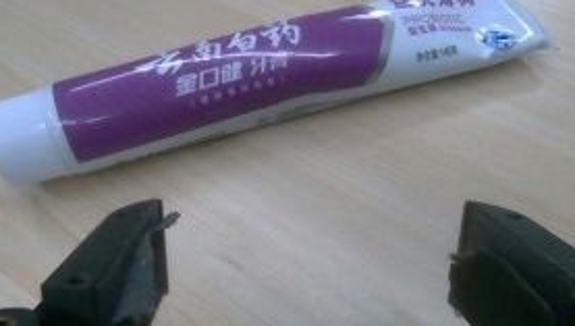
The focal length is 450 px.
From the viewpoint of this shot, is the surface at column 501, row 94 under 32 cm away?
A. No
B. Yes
B
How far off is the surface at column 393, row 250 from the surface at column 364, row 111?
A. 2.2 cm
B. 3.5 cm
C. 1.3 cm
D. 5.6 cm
D
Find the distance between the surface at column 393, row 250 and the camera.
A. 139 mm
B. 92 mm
A
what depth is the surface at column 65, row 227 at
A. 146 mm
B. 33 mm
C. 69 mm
A
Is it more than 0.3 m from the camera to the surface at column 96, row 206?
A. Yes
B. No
B
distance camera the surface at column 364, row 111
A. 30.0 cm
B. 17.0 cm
B
